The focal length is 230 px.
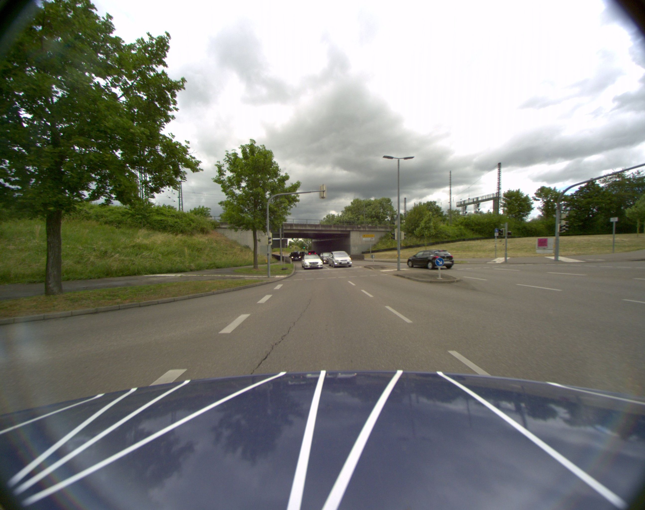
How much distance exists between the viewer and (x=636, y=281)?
9262 millimetres

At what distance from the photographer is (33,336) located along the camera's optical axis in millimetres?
5312

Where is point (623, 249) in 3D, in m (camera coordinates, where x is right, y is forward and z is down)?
(28.46, 21.50, -0.76)

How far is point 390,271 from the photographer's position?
1842cm

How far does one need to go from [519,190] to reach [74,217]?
66.1 metres

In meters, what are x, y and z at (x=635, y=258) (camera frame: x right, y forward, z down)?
(22.21, 16.13, 0.07)

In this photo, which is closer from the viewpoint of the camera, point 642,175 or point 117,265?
point 117,265

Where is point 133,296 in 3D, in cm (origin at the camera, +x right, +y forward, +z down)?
(-756, 901, 154)

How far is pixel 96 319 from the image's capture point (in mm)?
6810

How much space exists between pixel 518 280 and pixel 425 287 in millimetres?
4837

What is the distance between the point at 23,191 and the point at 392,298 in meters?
11.6

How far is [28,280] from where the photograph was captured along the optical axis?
11.1 meters

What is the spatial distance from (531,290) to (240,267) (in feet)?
71.4

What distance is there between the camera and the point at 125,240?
66.1ft

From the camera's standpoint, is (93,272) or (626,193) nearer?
(93,272)

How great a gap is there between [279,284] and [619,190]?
7099cm

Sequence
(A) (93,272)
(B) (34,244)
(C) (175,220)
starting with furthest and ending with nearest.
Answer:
(C) (175,220)
(B) (34,244)
(A) (93,272)

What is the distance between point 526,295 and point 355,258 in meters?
28.1

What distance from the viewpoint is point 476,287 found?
9.70m

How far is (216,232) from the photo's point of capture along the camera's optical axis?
32808 millimetres

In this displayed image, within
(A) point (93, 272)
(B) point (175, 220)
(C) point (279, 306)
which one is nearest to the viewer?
(C) point (279, 306)

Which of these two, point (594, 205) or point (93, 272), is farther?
point (594, 205)

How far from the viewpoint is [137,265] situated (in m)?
14.6
